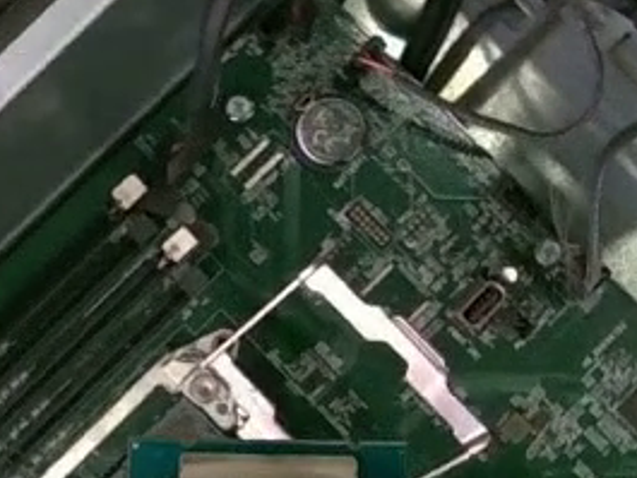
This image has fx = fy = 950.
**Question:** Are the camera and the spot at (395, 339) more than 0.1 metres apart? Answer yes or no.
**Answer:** yes

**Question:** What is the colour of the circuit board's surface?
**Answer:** The surface of the circuit board is green.

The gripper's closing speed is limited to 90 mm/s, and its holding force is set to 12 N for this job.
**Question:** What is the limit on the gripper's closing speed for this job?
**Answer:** The gripper's closing speed is limited to 90 mm/s.

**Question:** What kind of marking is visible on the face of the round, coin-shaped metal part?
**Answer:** The round metal part has engraved or stamped markings on its face.

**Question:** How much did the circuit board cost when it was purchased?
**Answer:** The purchase price of the circuit board cannot be determined from the photo.

